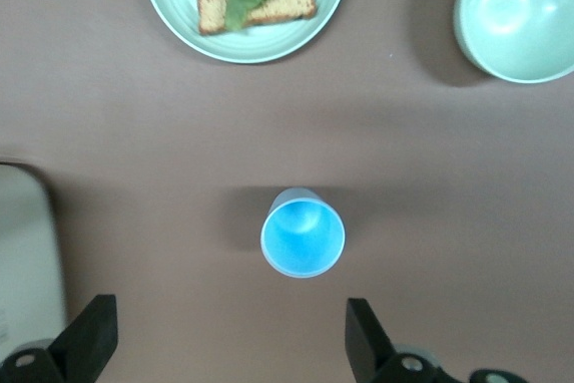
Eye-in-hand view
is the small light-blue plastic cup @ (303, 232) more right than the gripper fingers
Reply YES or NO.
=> YES
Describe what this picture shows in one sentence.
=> A robot gripper's dark fingers are above a plain greyish-brown surface with a light-blue cup in the middle, a mint-green plate holding bread at the top, a mint-green bowl at the top right and a pale rounded object at the left.
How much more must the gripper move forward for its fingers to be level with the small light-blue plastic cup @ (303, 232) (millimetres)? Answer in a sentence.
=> The forward offset of the small light-blue plastic cup @ (303, 232) from the gripper's fingertips along the approach axis is 276 mm.
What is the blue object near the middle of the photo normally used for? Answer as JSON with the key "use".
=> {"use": "drinking"}
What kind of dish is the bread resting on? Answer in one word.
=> Plate
